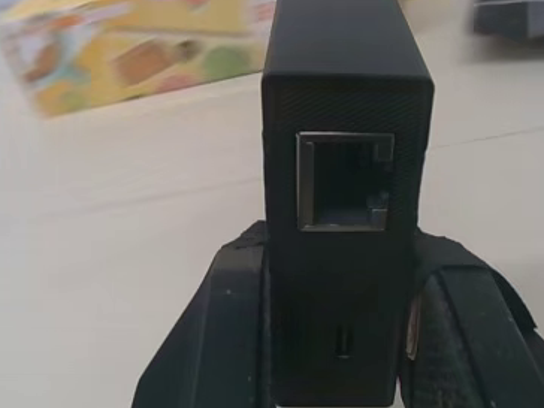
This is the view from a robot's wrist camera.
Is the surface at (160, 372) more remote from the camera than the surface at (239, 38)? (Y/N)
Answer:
N
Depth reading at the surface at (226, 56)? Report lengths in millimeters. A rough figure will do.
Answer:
329
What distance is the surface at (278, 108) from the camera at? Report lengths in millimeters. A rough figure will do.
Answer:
73
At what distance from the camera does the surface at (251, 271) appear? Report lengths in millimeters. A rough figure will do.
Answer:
78
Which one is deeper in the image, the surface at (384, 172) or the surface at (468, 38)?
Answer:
surface at (468, 38)
